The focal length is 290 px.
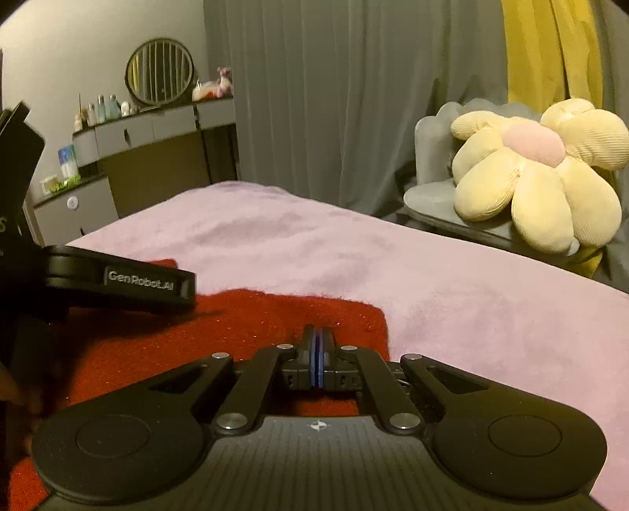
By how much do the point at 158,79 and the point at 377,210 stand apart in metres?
1.460

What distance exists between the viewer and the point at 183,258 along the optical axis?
28.8 centimetres

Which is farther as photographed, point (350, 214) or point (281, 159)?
point (281, 159)

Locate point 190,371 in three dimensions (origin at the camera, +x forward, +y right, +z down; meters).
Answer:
(0.077, -0.038, 0.031)

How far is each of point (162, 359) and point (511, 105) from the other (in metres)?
1.071

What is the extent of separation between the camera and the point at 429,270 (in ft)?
0.840

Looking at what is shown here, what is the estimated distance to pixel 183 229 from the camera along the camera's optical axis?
0.346m

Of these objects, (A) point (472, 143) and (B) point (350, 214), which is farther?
(A) point (472, 143)

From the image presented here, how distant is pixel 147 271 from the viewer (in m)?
0.145

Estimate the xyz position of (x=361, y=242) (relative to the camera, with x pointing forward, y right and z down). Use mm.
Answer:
(312, 46, -25)

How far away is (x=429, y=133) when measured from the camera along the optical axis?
0.698 meters

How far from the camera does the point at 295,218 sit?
0.350 m

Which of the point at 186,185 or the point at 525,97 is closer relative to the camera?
the point at 525,97

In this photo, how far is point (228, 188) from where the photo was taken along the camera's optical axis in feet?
1.714

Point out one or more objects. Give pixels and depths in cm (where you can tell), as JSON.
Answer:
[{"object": "grey chair", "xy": [433, 197], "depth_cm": 65.0}, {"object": "grey dresser", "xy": [138, 134], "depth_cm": 105.3}, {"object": "yellow flower cushion", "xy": [543, 173], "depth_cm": 43.6}, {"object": "round mirror", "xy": [159, 71]}]

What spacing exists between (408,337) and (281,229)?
0.646ft

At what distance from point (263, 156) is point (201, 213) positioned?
1.105 metres

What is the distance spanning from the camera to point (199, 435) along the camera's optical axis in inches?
1.91
